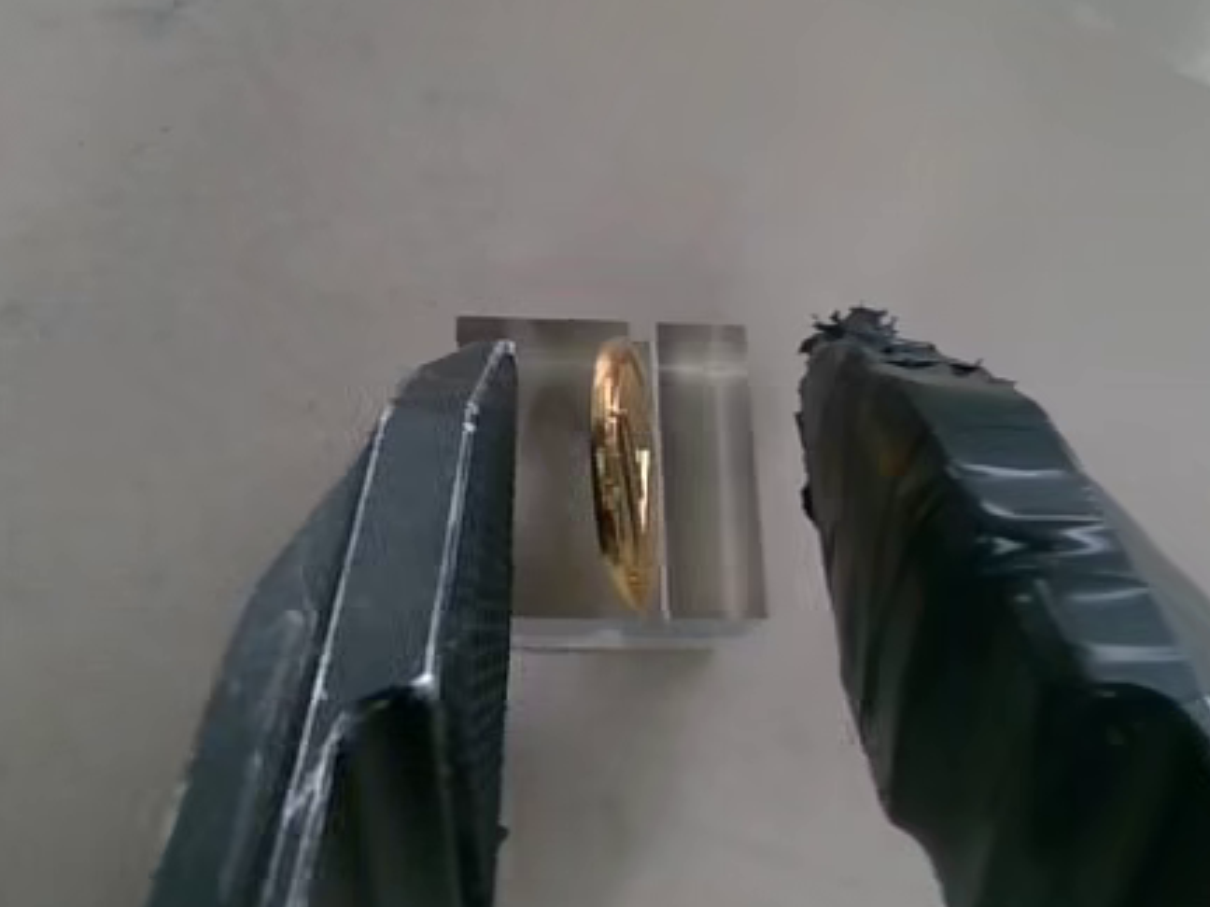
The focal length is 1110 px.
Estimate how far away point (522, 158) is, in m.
0.147
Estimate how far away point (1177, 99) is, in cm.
17.4
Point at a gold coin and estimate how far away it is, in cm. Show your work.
Pixel: (628, 522)
Endpoints: (619, 339), (628, 602)
Size in pixels = sqrt((628 - 619)^2 + (602 - 339)^2) = 263 px
Physical size: about 3.0 cm
Depth = focal length * physical size / size in pixels = 1110 * 3.0 / 263 = 12.7 cm
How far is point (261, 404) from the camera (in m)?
0.126
